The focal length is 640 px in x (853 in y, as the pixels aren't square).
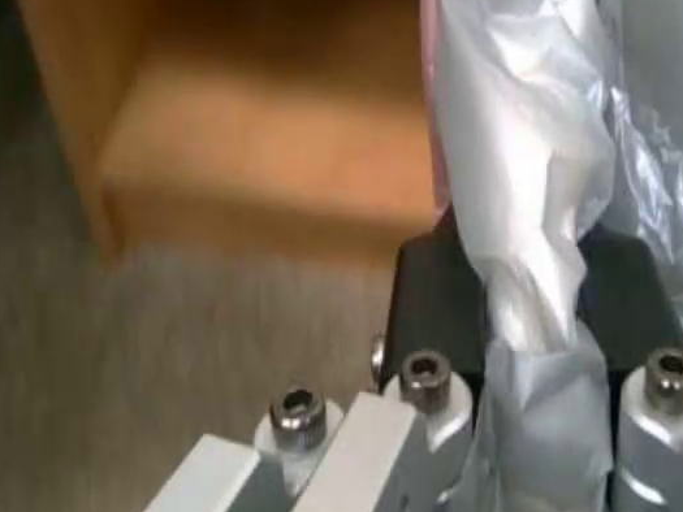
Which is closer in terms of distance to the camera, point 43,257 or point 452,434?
point 452,434

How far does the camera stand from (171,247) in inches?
18.94

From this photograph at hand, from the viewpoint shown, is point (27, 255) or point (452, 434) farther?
point (27, 255)

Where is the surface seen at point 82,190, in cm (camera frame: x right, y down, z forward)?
(-16.5, -3.3, 44.9)

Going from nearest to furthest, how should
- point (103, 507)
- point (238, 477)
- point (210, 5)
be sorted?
point (238, 477) < point (103, 507) < point (210, 5)

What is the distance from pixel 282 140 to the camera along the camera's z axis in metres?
0.454

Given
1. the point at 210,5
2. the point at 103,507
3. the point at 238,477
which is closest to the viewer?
the point at 238,477

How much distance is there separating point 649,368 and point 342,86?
0.407 meters

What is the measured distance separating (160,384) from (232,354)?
4.5 centimetres

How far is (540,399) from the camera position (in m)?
0.092

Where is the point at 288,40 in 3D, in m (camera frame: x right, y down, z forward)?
(-0.039, -0.124, 0.500)

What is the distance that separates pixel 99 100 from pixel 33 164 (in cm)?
11.1

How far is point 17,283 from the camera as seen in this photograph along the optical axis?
0.471m

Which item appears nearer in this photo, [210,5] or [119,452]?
[119,452]

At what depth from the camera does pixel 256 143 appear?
452 millimetres

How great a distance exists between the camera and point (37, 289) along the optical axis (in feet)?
1.538

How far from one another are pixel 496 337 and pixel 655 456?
27 millimetres

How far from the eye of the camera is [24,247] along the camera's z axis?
484mm

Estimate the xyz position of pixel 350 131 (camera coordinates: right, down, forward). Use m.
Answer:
(0.008, -0.066, 0.457)

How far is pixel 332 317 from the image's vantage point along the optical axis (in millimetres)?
454

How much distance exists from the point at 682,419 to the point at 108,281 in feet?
1.432

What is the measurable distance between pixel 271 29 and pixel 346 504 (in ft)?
1.508

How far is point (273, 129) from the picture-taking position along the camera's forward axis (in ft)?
1.500
